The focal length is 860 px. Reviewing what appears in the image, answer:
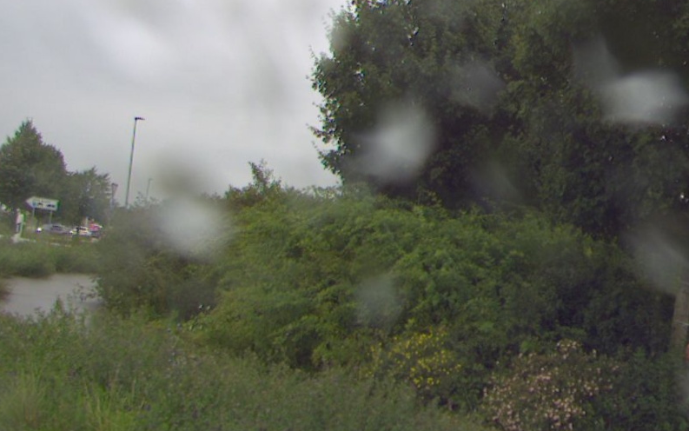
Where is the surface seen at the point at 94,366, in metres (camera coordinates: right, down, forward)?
(-1.79, 1.08, 6.79)

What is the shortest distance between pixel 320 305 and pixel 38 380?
456 cm

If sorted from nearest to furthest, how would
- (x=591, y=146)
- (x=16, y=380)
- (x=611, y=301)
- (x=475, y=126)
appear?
(x=16, y=380) → (x=591, y=146) → (x=611, y=301) → (x=475, y=126)

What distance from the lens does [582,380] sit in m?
8.27

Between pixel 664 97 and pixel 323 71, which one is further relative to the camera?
pixel 323 71

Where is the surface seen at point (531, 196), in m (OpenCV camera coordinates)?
(2.85, -0.30, 12.99)

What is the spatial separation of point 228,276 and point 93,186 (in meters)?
71.6

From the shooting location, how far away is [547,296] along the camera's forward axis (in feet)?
32.7

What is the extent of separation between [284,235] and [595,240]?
447 cm

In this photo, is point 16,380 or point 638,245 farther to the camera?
point 638,245

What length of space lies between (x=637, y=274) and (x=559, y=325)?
1.43 m

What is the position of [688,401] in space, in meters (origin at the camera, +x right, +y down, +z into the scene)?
(3.31, 1.73, 7.79)

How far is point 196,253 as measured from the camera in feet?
47.2

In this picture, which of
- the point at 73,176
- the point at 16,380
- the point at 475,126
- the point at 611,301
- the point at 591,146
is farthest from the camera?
the point at 73,176

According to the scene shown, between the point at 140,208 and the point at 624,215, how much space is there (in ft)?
33.4

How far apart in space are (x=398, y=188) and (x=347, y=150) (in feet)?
3.12

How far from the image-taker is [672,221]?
775 cm

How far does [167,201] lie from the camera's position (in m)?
17.2

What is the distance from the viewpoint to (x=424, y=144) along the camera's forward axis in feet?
42.1

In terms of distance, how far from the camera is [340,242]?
11195 mm

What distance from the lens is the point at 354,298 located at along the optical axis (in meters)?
10.3

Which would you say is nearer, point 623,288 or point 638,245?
point 638,245

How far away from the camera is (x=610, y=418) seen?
27.2 ft
